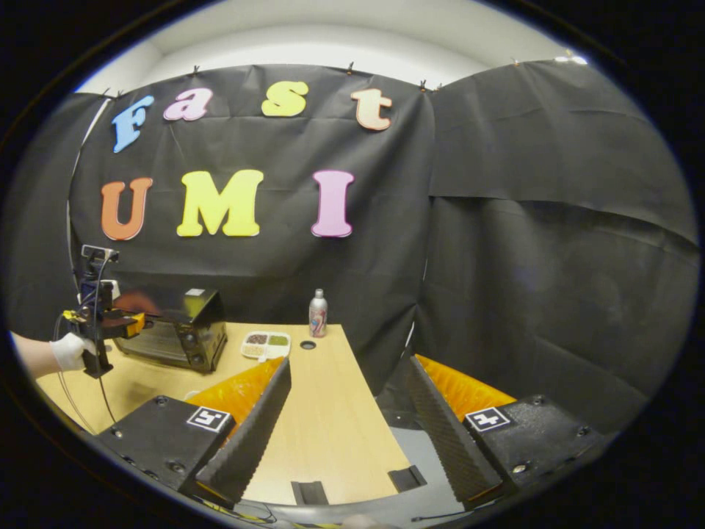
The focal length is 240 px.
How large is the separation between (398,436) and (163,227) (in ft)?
5.975

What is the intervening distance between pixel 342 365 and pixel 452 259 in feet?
1.987

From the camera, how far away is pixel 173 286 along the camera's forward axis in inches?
31.97

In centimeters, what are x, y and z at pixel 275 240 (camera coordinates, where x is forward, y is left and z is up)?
(89.7, 30.9, 10.9)

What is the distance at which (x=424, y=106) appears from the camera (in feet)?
2.882

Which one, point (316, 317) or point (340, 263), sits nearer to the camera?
point (316, 317)

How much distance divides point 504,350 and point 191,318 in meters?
0.909

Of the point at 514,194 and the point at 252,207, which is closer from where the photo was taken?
the point at 514,194

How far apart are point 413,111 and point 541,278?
0.979m

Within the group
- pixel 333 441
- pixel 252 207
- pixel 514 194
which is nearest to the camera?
pixel 333 441

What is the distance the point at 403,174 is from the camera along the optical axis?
0.950 metres

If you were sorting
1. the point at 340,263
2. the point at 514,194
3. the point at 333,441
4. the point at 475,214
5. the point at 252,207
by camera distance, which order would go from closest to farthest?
the point at 333,441 < the point at 514,194 < the point at 475,214 < the point at 252,207 < the point at 340,263

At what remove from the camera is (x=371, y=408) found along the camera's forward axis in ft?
1.542

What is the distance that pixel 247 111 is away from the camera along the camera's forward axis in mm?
733

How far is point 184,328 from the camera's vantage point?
452 millimetres

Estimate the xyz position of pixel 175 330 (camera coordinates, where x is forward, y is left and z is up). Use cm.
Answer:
(45.0, 45.1, -19.0)

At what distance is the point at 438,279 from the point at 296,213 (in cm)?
66.7

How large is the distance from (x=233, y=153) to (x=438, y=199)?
89.9 centimetres

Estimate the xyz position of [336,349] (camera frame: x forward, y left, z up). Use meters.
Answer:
(0.737, 0.052, -0.322)

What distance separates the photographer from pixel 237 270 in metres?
0.882

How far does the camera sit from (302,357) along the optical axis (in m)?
0.670

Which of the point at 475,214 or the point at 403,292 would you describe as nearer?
the point at 475,214

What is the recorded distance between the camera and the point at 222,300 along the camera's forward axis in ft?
2.909
